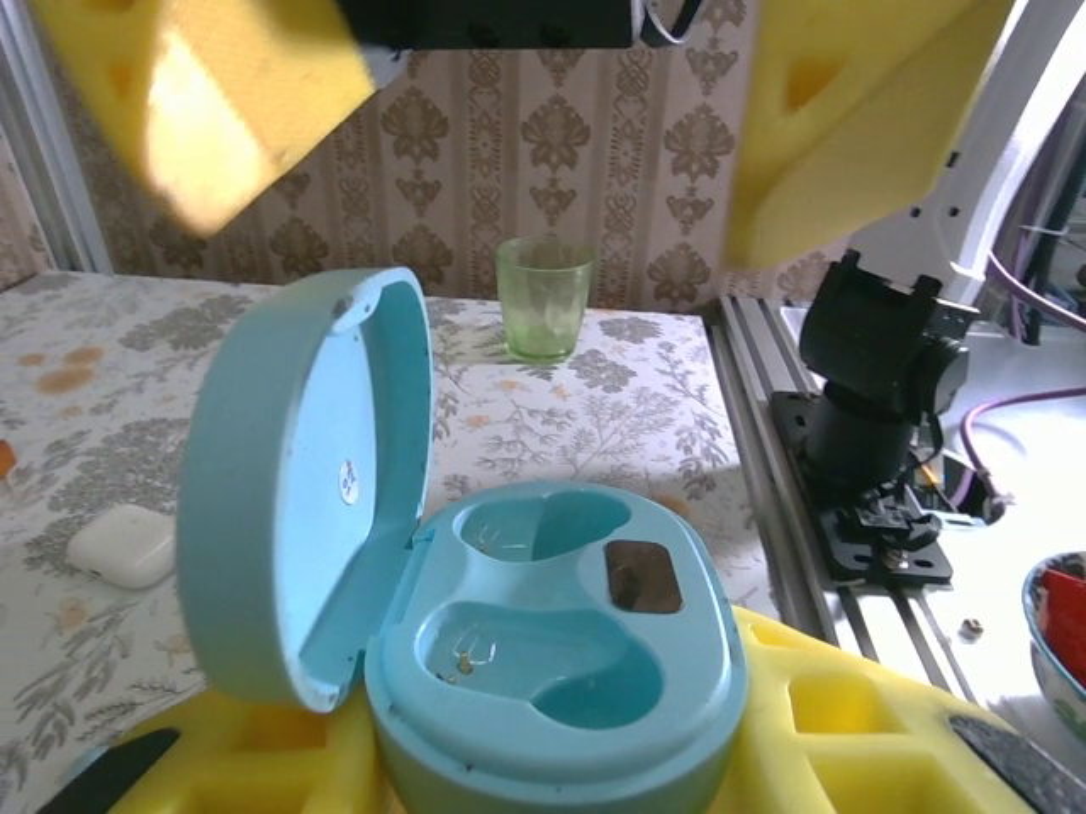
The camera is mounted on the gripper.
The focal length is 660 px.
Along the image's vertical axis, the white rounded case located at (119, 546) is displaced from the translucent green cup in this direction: down.
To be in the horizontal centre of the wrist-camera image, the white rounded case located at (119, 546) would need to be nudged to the right.
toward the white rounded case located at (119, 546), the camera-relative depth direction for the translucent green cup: closer
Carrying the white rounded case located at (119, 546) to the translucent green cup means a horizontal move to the right in the frame.
